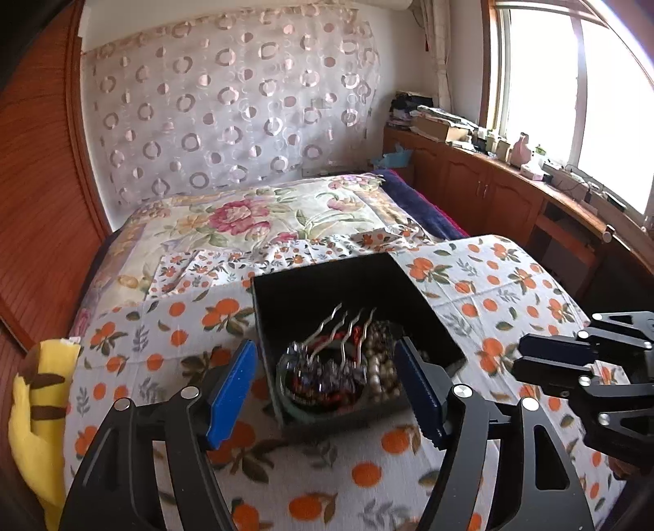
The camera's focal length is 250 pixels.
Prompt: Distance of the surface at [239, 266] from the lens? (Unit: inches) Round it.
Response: 27

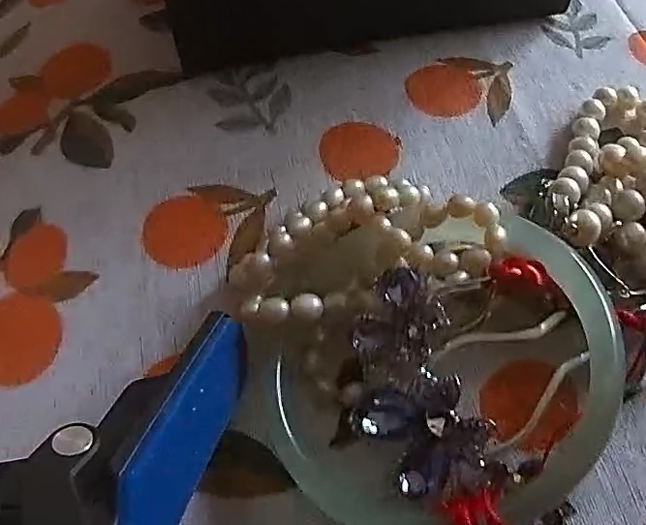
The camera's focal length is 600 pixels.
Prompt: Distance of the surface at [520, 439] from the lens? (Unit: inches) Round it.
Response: 5

